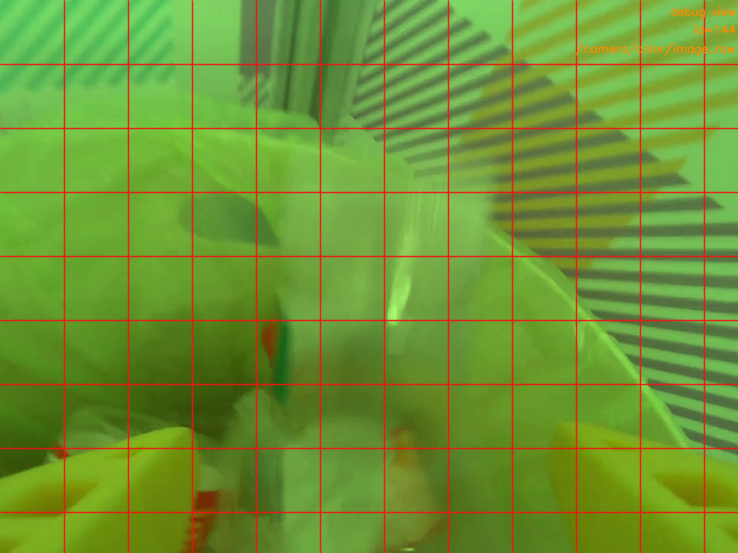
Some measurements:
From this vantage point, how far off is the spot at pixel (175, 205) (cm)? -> Its depth is about 18.0 cm.
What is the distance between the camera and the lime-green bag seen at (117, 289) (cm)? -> Close to 19.4 cm.
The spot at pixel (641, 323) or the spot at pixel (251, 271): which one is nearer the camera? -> The spot at pixel (641, 323) is in front.
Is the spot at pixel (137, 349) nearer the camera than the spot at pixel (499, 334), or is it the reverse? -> The spot at pixel (499, 334).
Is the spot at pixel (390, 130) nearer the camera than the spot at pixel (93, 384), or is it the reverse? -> The spot at pixel (93, 384).
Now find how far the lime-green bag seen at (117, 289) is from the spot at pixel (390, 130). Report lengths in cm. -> Roughly 16.9 cm.
